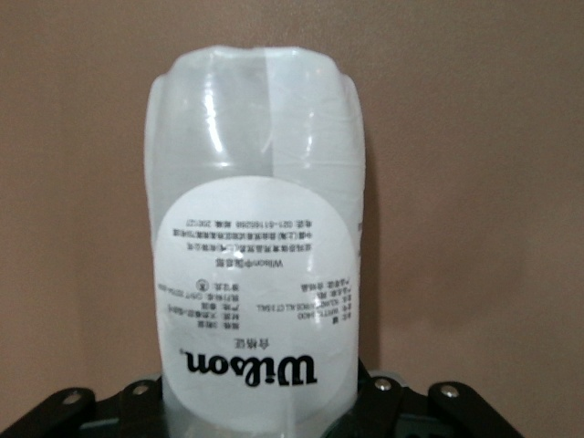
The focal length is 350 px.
**Taking depth into account, what's the distance between the can located at column 260, row 229 and the spot at pixel column 250, row 341 in m? Just the number.**
0.031

**Please compute the straight-line distance between the spot at pixel column 244, row 80 and the spot at pixel column 266, row 369. (in m) Just the number.**
0.081

**If you measured from the camera, would the can located at column 260, row 229 or the spot at pixel column 484, row 23 be closer?**
can located at column 260, row 229

**distance the spot at pixel column 484, row 23 and the spot at pixel column 65, row 421
(in m) Just the number.**
0.199

**distance from the spot at pixel column 537, row 152 to the spot at pixel column 186, row 295 in m? Just the number.**
0.148

**Identify whichever of the spot at pixel column 537, row 152 and the spot at pixel column 250, row 341 lies farther from the camera.**
spot at pixel column 537, row 152

**Estimate the distance between the camera and the spot at pixel column 266, row 369. (in m) Just the number.**
0.098

